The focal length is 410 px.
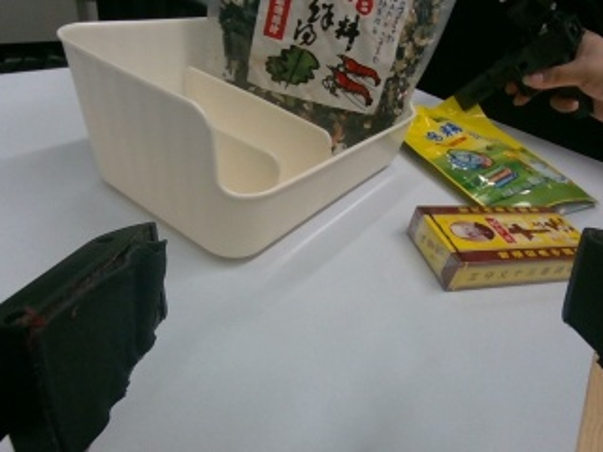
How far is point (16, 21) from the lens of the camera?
143.5cm

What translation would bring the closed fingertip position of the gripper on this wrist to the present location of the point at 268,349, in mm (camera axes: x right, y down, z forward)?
(-32, 50, 80)

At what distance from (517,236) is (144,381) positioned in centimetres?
23.5

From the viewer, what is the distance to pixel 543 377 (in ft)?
0.67

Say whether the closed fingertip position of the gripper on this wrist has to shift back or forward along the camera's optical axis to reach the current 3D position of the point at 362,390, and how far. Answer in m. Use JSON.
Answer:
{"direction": "forward", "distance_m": 0.070}

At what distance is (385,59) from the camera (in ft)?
0.94

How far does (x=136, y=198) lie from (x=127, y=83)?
0.08 meters

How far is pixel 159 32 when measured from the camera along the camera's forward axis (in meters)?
0.27

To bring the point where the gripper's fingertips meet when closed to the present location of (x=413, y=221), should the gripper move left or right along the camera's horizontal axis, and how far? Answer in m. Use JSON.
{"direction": "right", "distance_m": 0.061}

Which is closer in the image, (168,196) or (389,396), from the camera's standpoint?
(389,396)

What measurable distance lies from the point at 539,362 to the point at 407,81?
0.21 meters

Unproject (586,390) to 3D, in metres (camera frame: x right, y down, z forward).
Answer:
(0.148, 0.086, 0.202)

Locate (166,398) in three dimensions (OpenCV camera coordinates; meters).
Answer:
(-0.054, 0.069, 0.166)

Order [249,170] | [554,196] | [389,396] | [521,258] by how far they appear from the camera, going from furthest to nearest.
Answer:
[554,196], [521,258], [249,170], [389,396]

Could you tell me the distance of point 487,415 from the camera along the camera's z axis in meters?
0.18

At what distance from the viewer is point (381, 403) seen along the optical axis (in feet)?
0.58

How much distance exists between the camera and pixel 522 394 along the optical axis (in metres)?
0.19

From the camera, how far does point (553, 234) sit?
0.27 meters

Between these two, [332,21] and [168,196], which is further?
[332,21]

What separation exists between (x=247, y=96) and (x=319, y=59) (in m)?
0.06

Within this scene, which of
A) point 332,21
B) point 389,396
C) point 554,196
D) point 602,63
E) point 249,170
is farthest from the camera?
point 602,63

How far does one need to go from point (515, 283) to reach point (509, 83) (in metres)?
0.28

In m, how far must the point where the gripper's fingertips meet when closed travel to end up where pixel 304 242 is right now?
0.15

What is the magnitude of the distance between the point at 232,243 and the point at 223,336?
5.1 centimetres

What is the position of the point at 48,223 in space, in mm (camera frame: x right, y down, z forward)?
(-141, -2, 235)

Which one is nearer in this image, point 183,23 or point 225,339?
point 225,339

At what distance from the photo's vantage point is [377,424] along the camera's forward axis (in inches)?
6.72
